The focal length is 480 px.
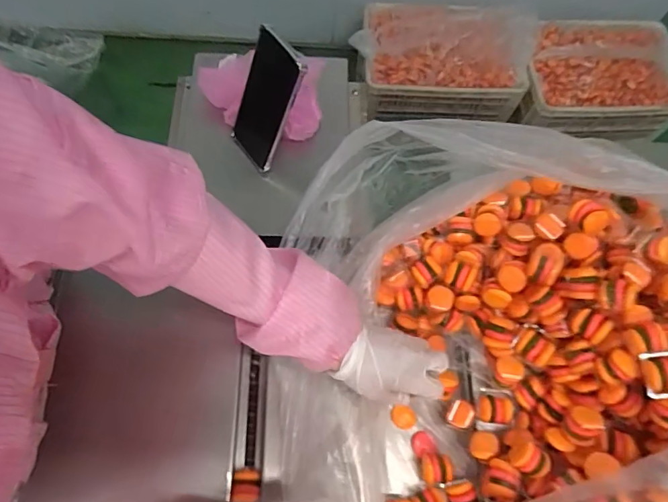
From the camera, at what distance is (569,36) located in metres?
1.476

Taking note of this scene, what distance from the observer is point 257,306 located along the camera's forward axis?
42.3 centimetres

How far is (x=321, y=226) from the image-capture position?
23.45 inches

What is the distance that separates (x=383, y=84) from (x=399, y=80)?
0.048 metres

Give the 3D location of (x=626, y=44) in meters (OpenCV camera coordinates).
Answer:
(0.888, -0.626, 1.486)

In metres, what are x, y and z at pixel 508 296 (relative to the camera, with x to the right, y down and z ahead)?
(0.190, 0.050, 0.524)

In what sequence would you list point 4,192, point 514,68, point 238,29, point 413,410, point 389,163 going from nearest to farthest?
point 4,192 → point 413,410 → point 389,163 → point 514,68 → point 238,29

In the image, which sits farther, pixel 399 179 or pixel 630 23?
pixel 630 23

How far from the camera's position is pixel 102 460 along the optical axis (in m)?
0.516

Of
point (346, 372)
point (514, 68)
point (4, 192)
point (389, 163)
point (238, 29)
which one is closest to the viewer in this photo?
point (4, 192)

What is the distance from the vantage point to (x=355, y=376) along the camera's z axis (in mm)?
473

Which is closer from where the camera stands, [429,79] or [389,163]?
[389,163]

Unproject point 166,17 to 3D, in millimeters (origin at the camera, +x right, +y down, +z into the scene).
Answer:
(-571, -792, 1607)

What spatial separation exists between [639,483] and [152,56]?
177.7 cm

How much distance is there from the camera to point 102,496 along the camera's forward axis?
0.500 metres

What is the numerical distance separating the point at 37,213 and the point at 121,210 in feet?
0.153

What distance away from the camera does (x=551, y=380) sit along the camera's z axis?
51.2 cm

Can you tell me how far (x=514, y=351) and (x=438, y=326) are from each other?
88 millimetres

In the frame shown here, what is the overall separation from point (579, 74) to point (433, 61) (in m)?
0.436

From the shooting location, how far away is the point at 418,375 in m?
0.471

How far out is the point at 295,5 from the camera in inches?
58.15

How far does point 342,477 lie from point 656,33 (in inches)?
66.39

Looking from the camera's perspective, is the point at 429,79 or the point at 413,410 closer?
the point at 413,410
